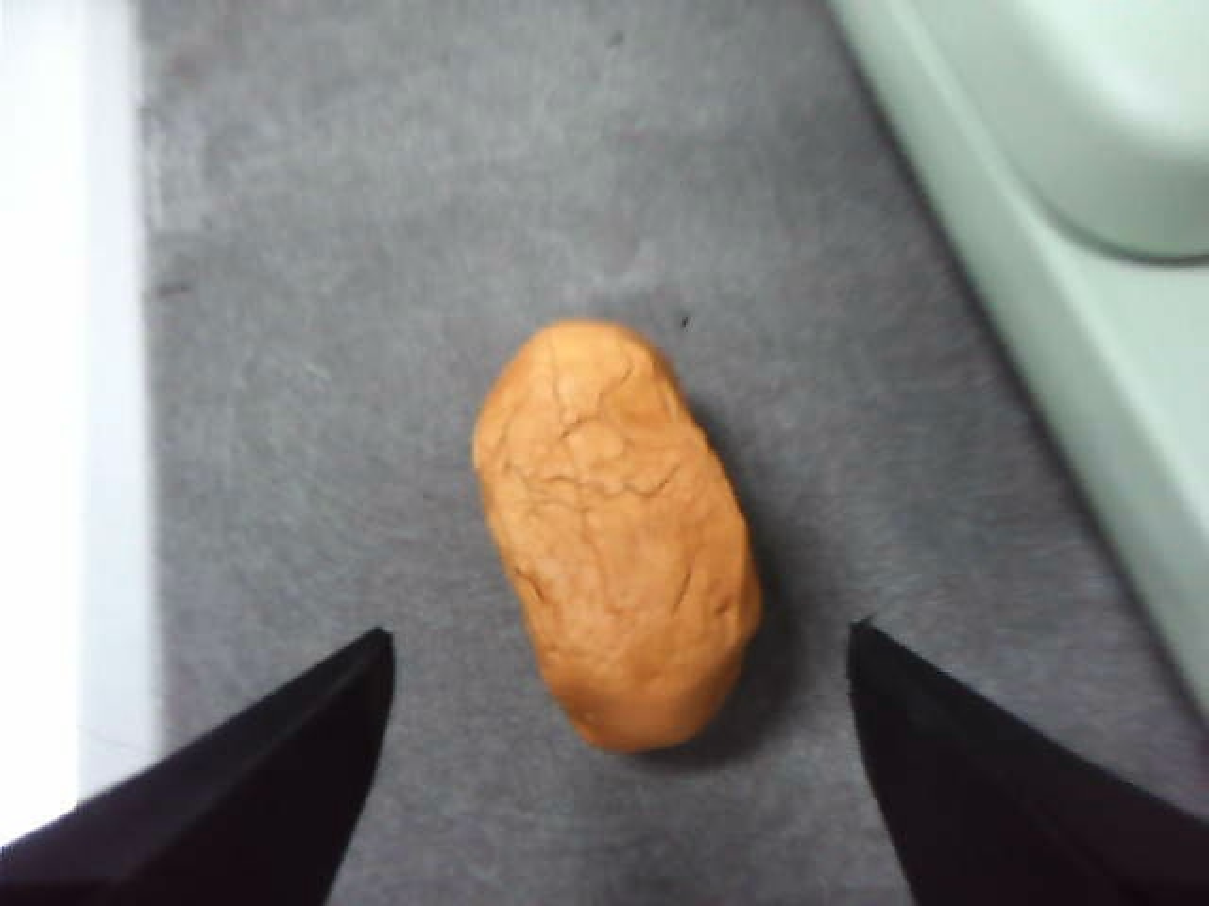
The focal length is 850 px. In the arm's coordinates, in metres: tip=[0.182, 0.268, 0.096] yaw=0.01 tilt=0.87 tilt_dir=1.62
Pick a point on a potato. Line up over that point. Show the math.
Potato: at (618, 529)
Going straight down, the gripper lands at: (631, 704)
Offset right in the picture: about -0.003 m
Offset up in the picture: about 0.030 m
Picture right, in the arm's axes = (cos(yaw), sin(yaw)) = (cos(0.01), sin(0.01)) = (1.000, 0.010)
Picture up, in the arm's axes = (-sin(yaw), cos(yaw)) = (-0.010, 1.000)
Move = offset right * picture right + offset up * picture up = -0.003 * (1.000, 0.010) + 0.030 * (-0.010, 1.000) = (-0.003, 0.030) m
Target = tip + move = (0.182, 0.268) + (-0.003, 0.030) = (0.179, 0.298) m
Distance to move = sqrt((-0.003)^2 + 0.030^2) = 0.030 m
Already lined up (within 0.02 m)? 0.030 >= 0.02, so no
